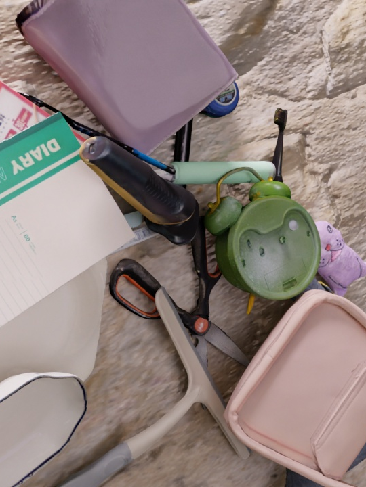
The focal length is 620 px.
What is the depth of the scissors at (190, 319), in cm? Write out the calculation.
Edges: (197, 220), (245, 366)
Physical size across the line of sight ~ 17.8 cm
Size in the image = sqrt((245 - 197)**2 + (366 - 220)**2) = 154 px
Depth = focal length * physical size / size in the image = 620 * 17.8 / 154 = 71.7 cm
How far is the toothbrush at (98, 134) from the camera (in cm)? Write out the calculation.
Edges: (20, 94), (175, 173)
Physical size across the line of sight ~ 18.0 cm
Size in the image = sqrt((175 - 20)**2 + (173 - 94)**2) = 174 px
Depth = focal length * physical size / size in the image = 620 * 18.0 / 174 = 64.1 cm
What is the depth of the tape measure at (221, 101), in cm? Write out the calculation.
Edges: (200, 113), (234, 81)
Physical size across the line of sight ~ 5.6 cm
Size in the image = sqrt((234 - 200)**2 + (113 - 81)**2) = 47 px
Depth = focal length * physical size / size in the image = 620 * 5.6 / 47 = 73.9 cm
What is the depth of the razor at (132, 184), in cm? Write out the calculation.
Edges: (80, 151), (196, 228)
Physical size across the line of sight ~ 14.4 cm
Size in the image = sqrt((196 - 80)**2 + (228 - 151)**2) = 139 px
Depth = focal length * physical size / size in the image = 620 * 14.4 / 139 = 64.2 cm
